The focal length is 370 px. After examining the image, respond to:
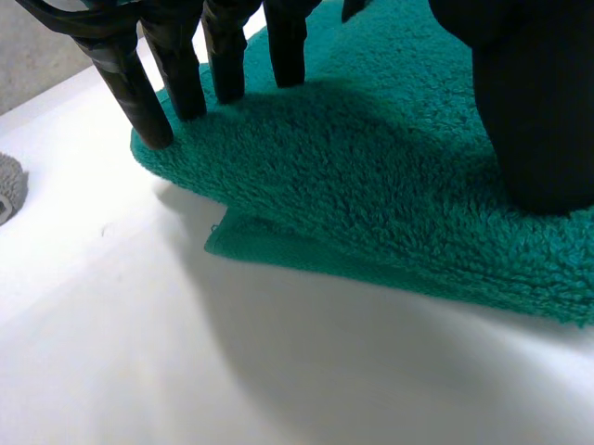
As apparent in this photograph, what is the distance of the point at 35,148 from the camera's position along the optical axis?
0.352 metres

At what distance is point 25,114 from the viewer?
1.622 ft

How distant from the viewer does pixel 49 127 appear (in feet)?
1.278

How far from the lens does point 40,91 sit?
57.5cm

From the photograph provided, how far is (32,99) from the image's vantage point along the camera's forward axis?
0.562 m

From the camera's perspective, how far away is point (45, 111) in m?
0.441

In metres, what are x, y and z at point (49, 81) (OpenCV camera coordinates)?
(-0.396, -0.231, 0.575)

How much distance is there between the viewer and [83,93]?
44.9 centimetres

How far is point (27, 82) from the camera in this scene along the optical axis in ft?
1.843

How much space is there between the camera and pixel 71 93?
472mm
